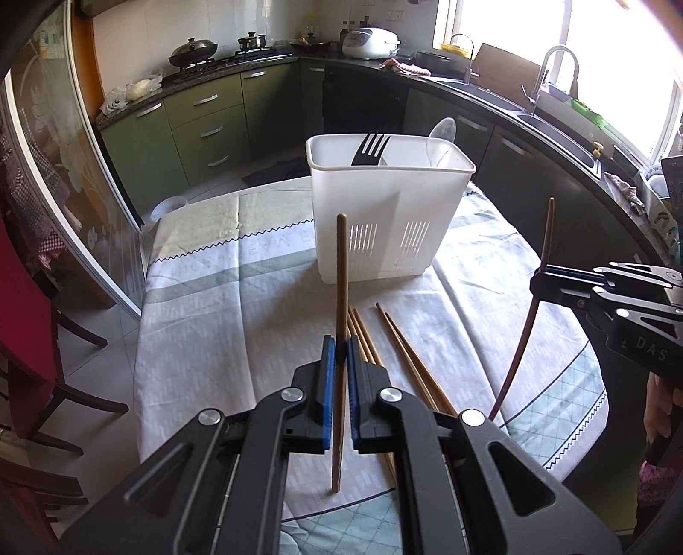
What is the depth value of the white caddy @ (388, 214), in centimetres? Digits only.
22.6
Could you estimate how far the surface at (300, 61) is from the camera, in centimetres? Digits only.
121.9
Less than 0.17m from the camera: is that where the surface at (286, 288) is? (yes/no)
no
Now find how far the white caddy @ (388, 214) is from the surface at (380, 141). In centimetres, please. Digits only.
7.3
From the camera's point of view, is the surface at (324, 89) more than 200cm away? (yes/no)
no
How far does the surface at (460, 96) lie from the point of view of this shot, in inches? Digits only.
27.5
